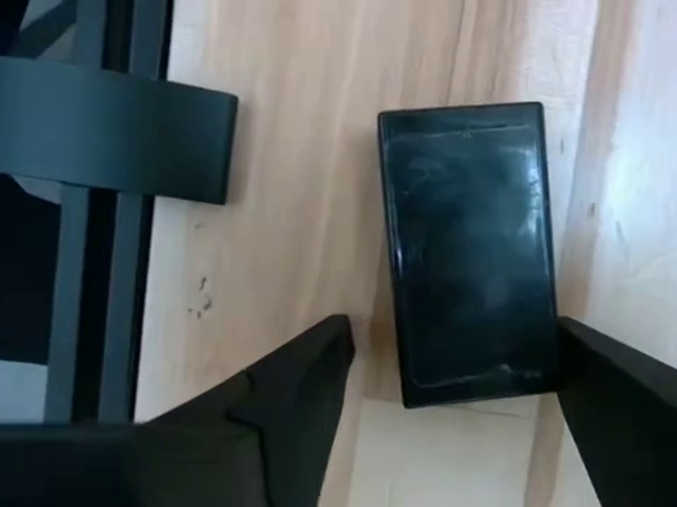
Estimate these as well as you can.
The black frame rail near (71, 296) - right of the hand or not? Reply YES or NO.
NO

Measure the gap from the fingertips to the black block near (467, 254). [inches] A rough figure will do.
It measures 1 in.

